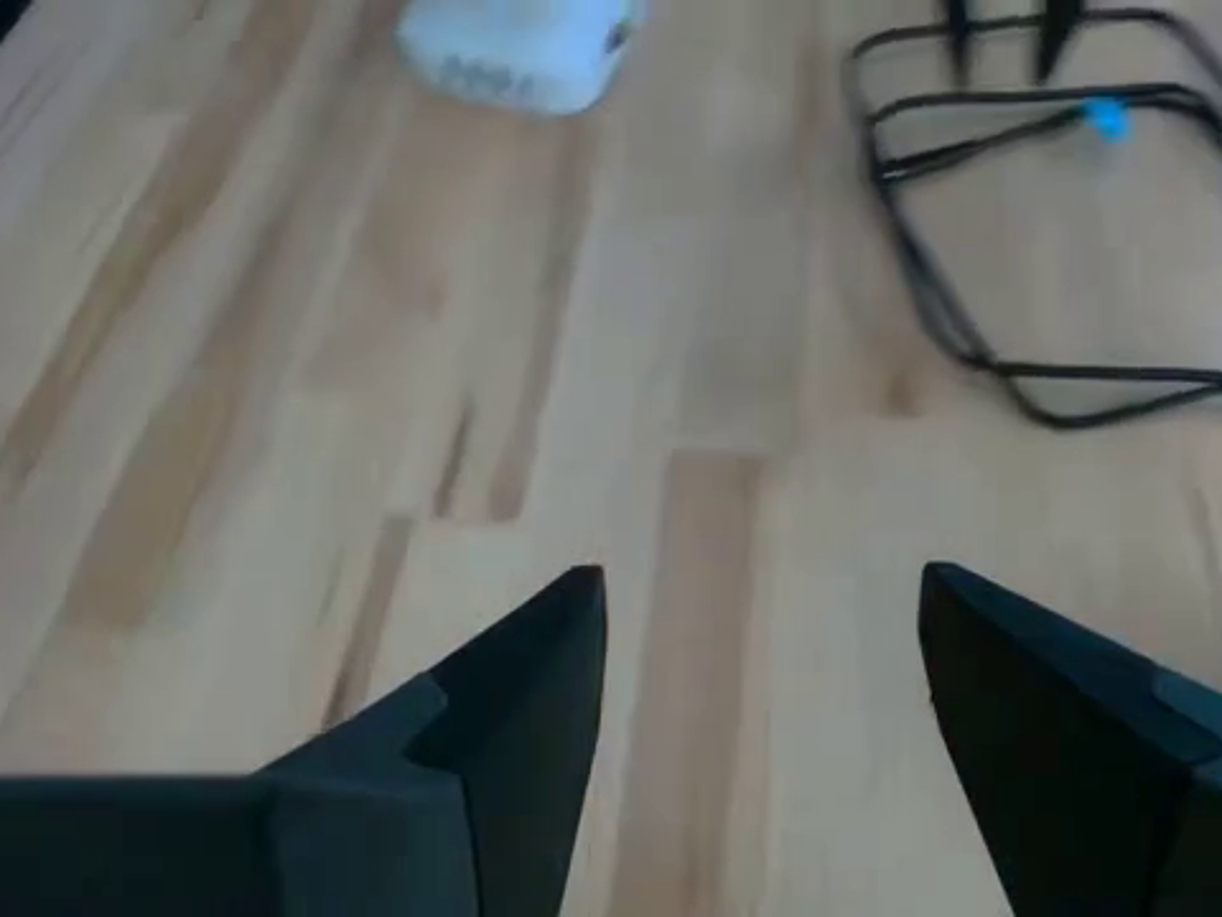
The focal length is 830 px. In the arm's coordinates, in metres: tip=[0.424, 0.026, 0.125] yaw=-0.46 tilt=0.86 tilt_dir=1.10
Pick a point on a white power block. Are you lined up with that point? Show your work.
White power block: pixel (520, 54)
Spot straight below the gripper: (721, 764)
Error right in the picture ~ -0.080 m
Error up in the picture ~ 0.264 m
Picture right, in the arm's axes = (cos(yaw), sin(yaw)) = (cos(-0.46), sin(-0.46)) = (0.896, -0.444)
Picture up, in the arm's axes = (-sin(yaw), cos(yaw)) = (0.444, 0.896)
Move = error right * picture right + error up * picture up = -0.080 * (0.896, -0.444) + 0.264 * (0.444, 0.896) = (0.046, 0.272) m
Target = tip + move = (0.424, 0.026) + (0.046, 0.272) = (0.470, 0.298) m
Distance to move = sqrt(0.046**2 + 0.272**2) = 0.276 m
Lined up (within 0.02 m)? 0.276 >= 0.02, so no
